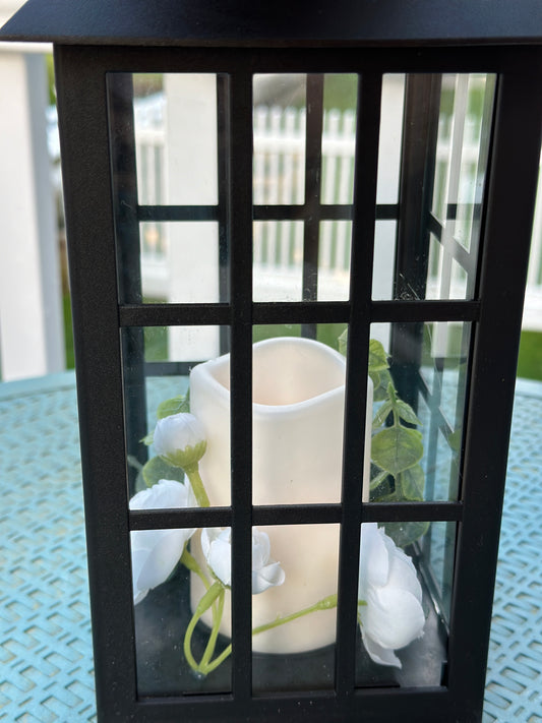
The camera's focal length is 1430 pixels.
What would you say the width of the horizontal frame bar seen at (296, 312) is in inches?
0.3

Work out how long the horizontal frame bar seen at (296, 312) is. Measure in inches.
5.4

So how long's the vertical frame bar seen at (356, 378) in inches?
9.6

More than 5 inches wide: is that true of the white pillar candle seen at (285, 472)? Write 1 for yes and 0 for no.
0

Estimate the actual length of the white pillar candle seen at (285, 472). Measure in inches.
4.9

